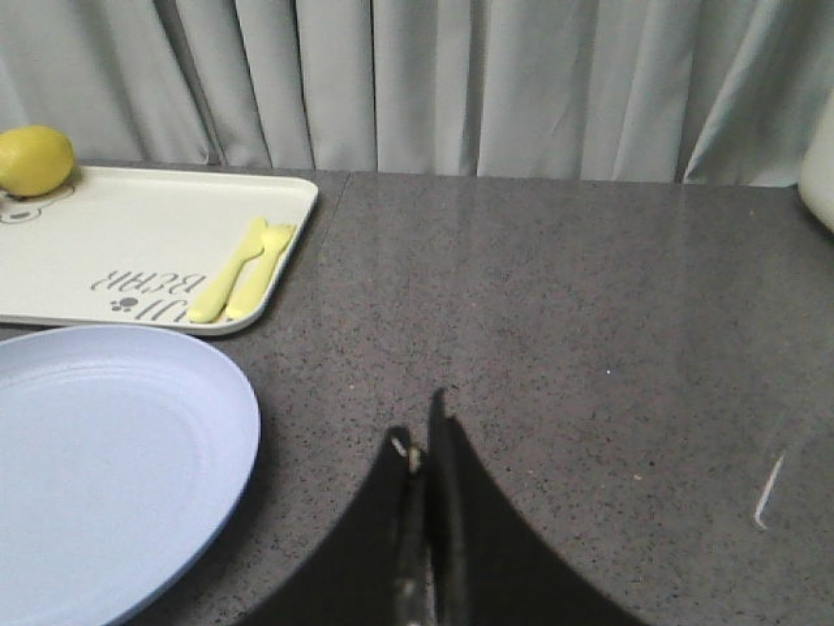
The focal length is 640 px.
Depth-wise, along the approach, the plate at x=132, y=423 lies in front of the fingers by 0.235 m.
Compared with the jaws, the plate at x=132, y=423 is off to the left.
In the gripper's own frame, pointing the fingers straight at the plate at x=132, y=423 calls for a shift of 0.172 m to the left and 0.134 m down.
